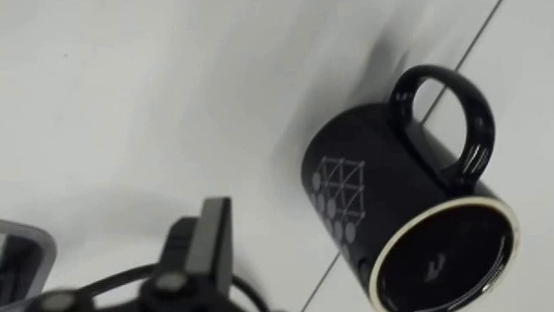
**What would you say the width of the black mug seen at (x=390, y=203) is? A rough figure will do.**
9 cm

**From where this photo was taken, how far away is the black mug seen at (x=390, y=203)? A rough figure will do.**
30 cm

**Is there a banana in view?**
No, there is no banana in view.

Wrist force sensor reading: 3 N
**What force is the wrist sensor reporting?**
The wrist sensor is reporting a force of 3 N.

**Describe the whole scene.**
A black mug with a pale rim and a grey design of dots and lines is on a white surface crossed by a thin dark line. Dark gripper parts and a black cable show at the bottom, and part of a grey-edged object with rounded corners is at the lower left.

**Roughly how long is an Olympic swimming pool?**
An Olympic swimming pool is 50 metres long.

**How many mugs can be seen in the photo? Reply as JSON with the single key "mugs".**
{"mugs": 1}

